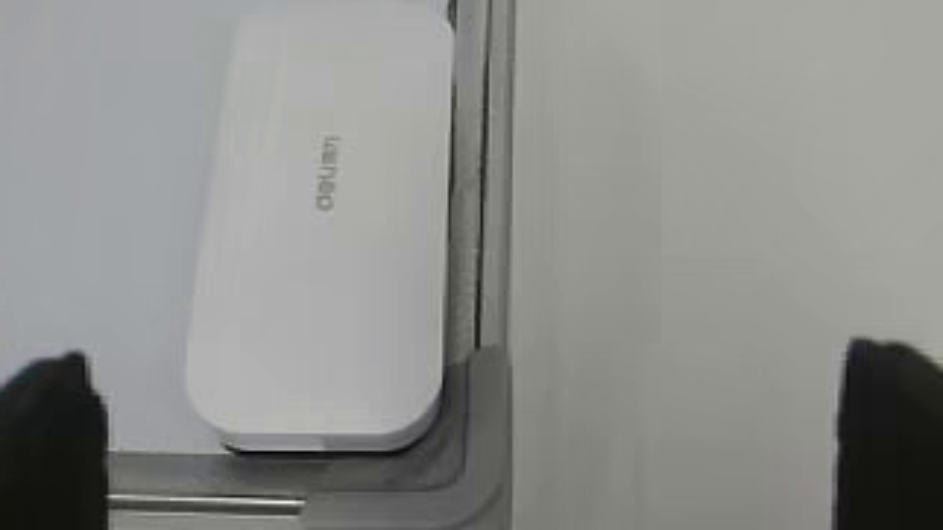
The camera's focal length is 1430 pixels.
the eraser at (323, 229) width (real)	0.061 metres
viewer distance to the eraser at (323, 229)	0.352 metres
